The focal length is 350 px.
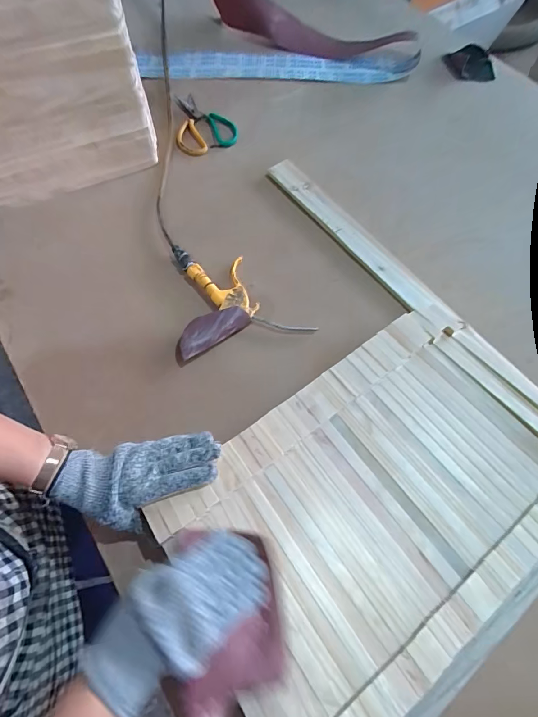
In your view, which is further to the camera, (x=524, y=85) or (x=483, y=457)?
(x=524, y=85)

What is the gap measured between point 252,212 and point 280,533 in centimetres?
54.9

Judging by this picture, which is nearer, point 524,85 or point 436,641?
point 436,641

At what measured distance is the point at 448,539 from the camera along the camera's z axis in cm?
38.8

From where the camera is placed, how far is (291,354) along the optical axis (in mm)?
549

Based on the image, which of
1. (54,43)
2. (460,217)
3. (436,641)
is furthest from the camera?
(460,217)

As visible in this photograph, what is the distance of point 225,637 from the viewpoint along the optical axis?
32.1 cm

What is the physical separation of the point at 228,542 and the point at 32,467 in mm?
218

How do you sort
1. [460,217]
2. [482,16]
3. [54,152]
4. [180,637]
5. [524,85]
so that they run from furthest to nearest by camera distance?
1. [482,16]
2. [524,85]
3. [460,217]
4. [54,152]
5. [180,637]

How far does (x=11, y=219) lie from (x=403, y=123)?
802 millimetres

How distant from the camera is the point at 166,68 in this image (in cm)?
88.1

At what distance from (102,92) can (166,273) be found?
30.0cm

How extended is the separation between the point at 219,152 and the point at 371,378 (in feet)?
1.940

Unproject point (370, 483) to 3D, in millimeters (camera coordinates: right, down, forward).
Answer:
(121, 149, 424)

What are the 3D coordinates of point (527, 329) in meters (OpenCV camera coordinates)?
(0.414, -0.047, 0.567)

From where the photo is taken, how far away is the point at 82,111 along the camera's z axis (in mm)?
581

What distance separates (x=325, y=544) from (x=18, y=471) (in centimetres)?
33.1

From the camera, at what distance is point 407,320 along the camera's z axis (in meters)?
0.516

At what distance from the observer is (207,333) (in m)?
0.528

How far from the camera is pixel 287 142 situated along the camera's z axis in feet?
2.576

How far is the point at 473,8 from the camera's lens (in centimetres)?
165.7

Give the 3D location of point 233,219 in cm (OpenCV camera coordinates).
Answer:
(-6.6, -26.0, 66.2)

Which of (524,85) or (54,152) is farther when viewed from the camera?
(524,85)
